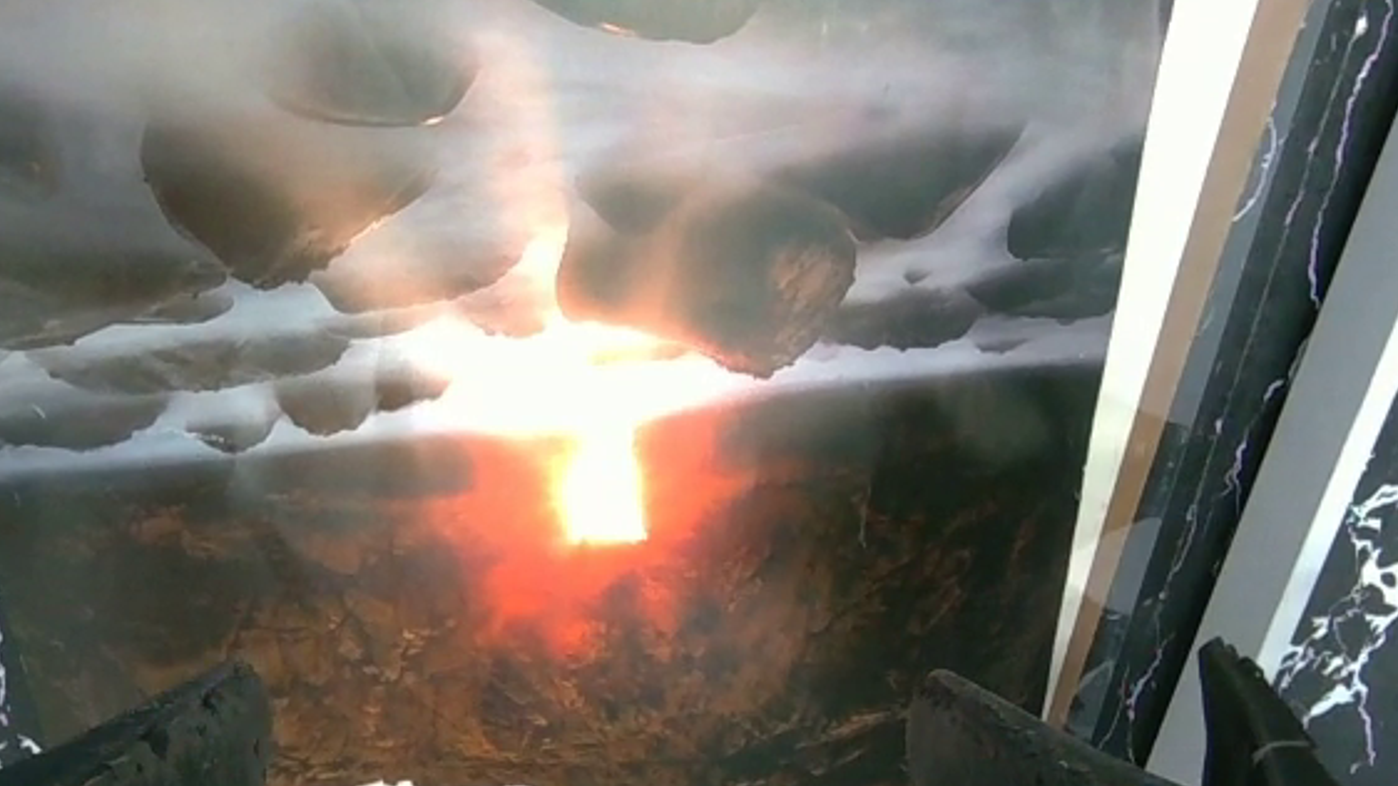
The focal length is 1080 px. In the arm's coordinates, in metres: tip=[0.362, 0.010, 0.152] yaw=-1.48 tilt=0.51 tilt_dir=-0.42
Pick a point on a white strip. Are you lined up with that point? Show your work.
White strip: at (1299, 471)
Where the gripper would land: (454, 404)
Offset right in the image ≈ 0.259 m
Offset up in the image ≈ -0.040 m
Image right, in the arm's axes = (cos(yaw), sin(yaw)) = (cos(-1.48), sin(-1.48)) = (0.091, -0.996)
Image up, in the arm's axes = (-sin(yaw), cos(yaw)) = (0.996, 0.091)
Move = offset right × image right + offset up × image up = 0.259 × (0.091, -0.996) + (-0.040) × (0.996, 0.091) = (-0.016, -0.262) m
Goal = tip + move = (0.362, 0.010) + (-0.016, -0.262) = (0.346, -0.252) m
Length of the move = √((-0.016)² + (-0.262)²) = 0.262 m
Lined up (within 0.02 m)? 0.262 ≥ 0.02, so no
